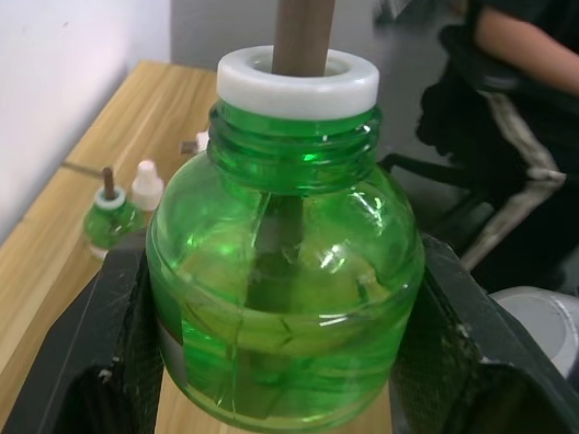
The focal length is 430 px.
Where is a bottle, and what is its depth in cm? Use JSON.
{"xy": [305, 227], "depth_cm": 6.3}
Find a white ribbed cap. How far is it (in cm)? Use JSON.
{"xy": [344, 93], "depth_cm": 5.7}
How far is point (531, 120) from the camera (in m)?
0.834
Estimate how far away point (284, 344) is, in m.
0.062
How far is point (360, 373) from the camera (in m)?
0.068
